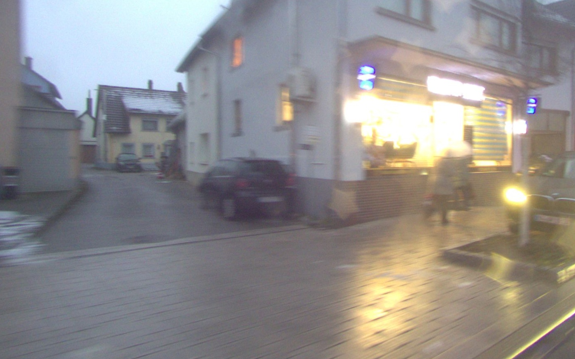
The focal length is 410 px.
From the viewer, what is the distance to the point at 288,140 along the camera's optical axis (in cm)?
1142

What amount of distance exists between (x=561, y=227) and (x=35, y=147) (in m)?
15.3

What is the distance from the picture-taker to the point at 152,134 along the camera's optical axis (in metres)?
38.5

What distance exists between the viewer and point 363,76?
850 centimetres

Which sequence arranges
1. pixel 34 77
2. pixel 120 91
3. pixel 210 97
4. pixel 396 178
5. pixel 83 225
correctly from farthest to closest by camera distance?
pixel 120 91 > pixel 34 77 > pixel 210 97 > pixel 396 178 > pixel 83 225

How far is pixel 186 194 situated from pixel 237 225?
24.3 ft

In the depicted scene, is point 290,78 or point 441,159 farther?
point 290,78

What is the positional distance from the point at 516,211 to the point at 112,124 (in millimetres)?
35729

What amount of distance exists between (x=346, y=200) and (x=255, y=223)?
6.79 ft

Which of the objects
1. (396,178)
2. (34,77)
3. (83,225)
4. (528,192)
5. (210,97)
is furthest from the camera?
(34,77)

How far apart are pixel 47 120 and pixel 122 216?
6697 millimetres

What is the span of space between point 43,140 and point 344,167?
11.3 meters

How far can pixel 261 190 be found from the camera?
9.36m

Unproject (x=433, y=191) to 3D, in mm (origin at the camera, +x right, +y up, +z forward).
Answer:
(3271, -251, 9127)

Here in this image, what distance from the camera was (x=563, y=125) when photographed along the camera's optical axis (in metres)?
16.5

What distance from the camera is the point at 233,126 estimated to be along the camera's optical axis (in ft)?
52.2

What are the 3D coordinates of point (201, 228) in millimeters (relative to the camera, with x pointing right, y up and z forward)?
(-1740, -941, 8309)

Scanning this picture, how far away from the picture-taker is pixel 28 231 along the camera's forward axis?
730cm

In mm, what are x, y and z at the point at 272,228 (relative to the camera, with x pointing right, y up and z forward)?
(-295, -964, 8436)

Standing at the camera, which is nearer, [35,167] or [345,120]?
[345,120]

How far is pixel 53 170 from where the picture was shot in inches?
574

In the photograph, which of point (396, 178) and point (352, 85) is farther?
point (396, 178)

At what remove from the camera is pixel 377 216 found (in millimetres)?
9399
